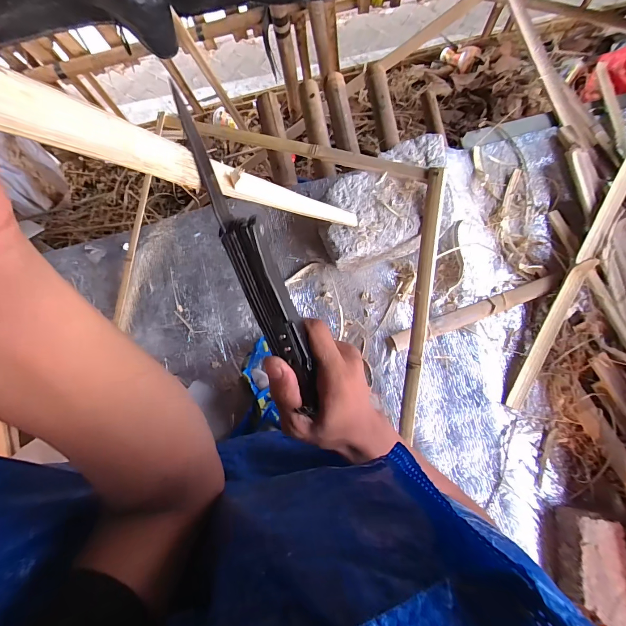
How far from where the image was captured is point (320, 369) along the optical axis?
0.247 m

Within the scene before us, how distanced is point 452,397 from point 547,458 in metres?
0.170

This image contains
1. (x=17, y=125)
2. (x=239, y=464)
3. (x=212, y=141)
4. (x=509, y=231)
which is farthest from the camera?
(x=212, y=141)

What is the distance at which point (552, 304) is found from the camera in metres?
0.538

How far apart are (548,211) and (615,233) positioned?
0.105 m

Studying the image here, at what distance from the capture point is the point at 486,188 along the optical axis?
598mm

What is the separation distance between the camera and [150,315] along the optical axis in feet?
1.861

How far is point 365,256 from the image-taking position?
1.601 feet

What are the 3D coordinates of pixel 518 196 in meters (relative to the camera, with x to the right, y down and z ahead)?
(0.369, -0.209, 0.586)

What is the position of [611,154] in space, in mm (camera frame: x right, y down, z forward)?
(523, -277, 571)

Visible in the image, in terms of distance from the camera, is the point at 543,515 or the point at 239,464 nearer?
the point at 239,464

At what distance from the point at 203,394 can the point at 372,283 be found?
340 mm

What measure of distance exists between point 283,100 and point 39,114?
48.03 inches

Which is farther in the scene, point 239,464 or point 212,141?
point 212,141

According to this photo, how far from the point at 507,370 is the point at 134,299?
64.5 cm

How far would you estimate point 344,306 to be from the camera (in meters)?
0.555

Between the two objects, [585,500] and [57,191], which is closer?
[585,500]

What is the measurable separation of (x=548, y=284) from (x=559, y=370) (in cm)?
14.1

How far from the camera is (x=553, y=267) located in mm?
555

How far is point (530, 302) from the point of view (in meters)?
0.556

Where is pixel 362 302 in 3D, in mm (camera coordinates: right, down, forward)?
(85, -18, 554)

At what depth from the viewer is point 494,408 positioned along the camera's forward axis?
1.679 ft

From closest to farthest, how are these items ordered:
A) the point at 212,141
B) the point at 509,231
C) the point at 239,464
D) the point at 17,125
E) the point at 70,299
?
the point at 17,125
the point at 70,299
the point at 239,464
the point at 509,231
the point at 212,141
